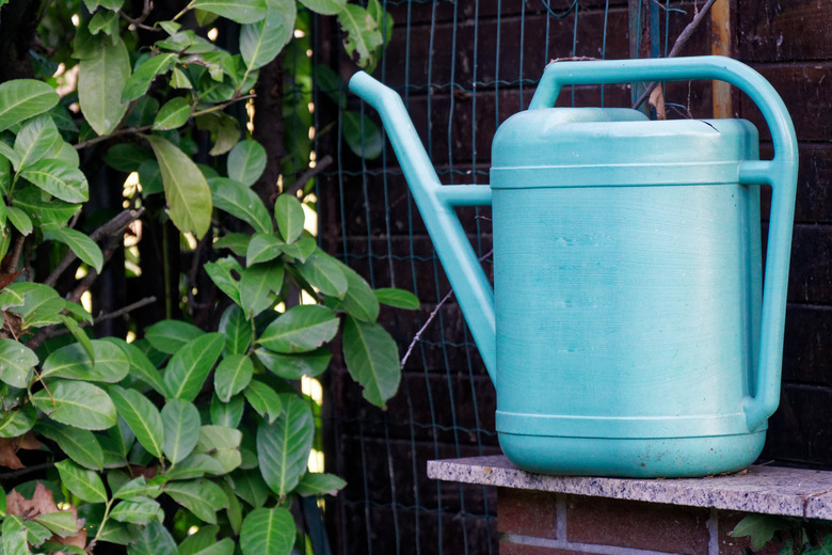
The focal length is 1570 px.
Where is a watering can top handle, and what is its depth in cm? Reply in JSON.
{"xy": [676, 73], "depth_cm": 142.3}
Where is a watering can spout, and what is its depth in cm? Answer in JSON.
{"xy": [440, 215], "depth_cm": 152.2}
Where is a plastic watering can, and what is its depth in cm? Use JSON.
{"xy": [622, 274], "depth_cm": 139.0}
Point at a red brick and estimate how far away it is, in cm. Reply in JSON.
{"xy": [527, 512], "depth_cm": 154.8}
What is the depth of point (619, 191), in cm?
138.8
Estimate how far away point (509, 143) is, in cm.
143.1
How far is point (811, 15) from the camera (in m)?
1.71
